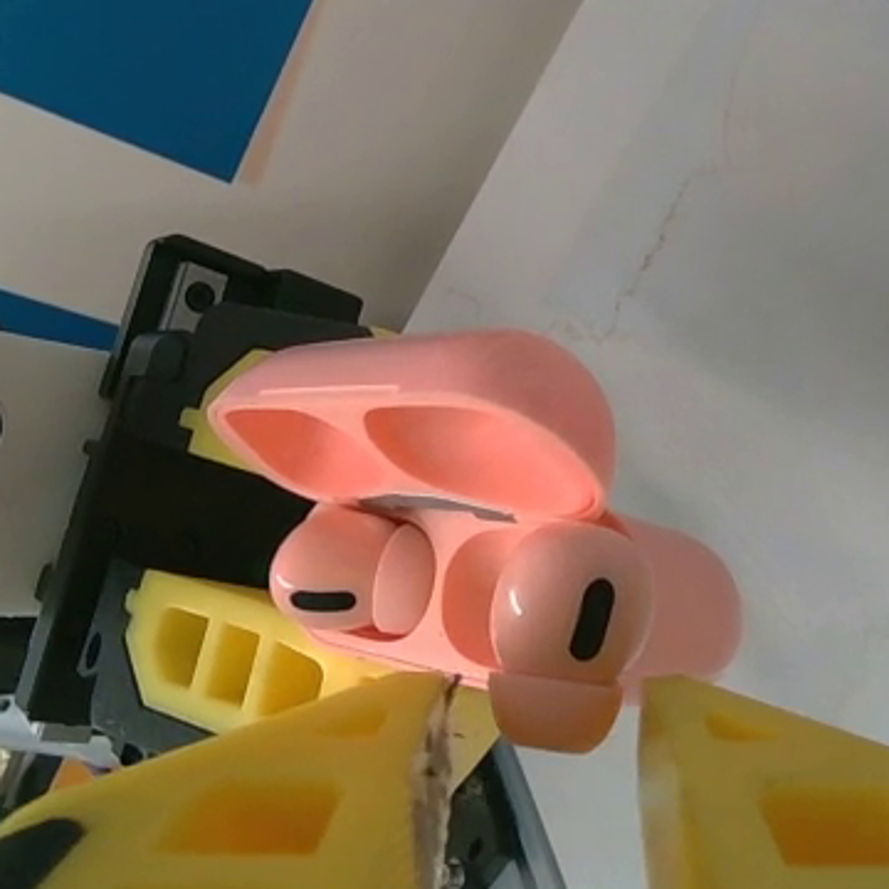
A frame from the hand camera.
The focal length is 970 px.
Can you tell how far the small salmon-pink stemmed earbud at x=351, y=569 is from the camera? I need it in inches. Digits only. 4.5
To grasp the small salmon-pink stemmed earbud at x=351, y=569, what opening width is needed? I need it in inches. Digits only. 0.8
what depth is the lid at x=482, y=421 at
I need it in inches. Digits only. 3.8
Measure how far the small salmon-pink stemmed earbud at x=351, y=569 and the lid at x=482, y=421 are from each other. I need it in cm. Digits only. 2.9
